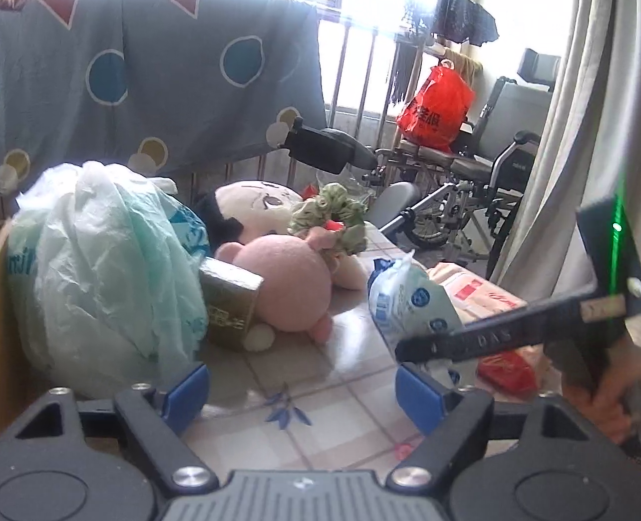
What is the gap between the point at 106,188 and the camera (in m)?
0.24

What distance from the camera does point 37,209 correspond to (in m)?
0.24

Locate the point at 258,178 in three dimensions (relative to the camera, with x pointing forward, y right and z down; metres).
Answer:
(1.682, -0.284, -0.380)

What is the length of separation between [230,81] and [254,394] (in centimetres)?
137.0

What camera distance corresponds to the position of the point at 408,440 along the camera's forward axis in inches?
10.56

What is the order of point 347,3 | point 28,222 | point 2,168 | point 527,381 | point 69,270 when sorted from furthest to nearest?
point 347,3, point 2,168, point 527,381, point 28,222, point 69,270

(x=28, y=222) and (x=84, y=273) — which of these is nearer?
(x=84, y=273)

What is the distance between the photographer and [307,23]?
1.36 metres

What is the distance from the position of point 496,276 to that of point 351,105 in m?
1.07

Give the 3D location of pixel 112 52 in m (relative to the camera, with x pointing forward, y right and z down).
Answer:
(1.057, -0.746, -0.779)

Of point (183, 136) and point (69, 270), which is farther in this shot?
point (183, 136)

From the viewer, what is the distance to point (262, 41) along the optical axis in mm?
1321

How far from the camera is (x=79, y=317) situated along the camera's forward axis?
19.7 cm

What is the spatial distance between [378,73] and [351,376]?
1732mm

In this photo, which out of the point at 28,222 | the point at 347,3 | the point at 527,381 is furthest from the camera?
the point at 347,3

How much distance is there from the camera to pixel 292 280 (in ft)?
1.03

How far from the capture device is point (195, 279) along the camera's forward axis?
26.5cm

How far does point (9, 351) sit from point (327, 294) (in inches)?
11.19

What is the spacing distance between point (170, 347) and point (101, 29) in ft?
4.53

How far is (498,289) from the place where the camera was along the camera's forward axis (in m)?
0.41

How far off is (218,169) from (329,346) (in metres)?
1.37

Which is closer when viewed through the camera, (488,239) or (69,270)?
(69,270)

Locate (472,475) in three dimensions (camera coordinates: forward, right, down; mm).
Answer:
(55, 28, 38)
